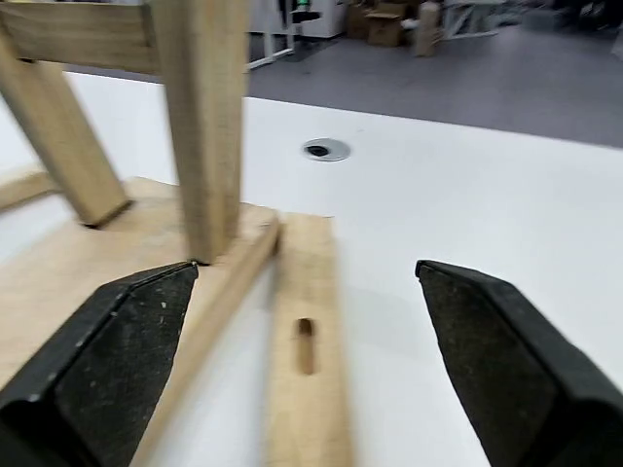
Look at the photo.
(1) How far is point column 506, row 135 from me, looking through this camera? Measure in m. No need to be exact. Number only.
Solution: 0.36
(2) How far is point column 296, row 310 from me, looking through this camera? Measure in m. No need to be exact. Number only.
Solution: 0.16
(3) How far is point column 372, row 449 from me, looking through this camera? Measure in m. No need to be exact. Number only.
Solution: 0.13
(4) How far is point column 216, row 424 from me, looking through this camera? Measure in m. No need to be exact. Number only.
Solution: 0.14
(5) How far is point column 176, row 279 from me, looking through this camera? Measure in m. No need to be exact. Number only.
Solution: 0.09
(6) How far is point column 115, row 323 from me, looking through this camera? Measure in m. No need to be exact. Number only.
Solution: 0.06
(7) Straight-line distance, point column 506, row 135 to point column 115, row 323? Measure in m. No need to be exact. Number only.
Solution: 0.43
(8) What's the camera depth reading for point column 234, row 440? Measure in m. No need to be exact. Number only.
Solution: 0.13
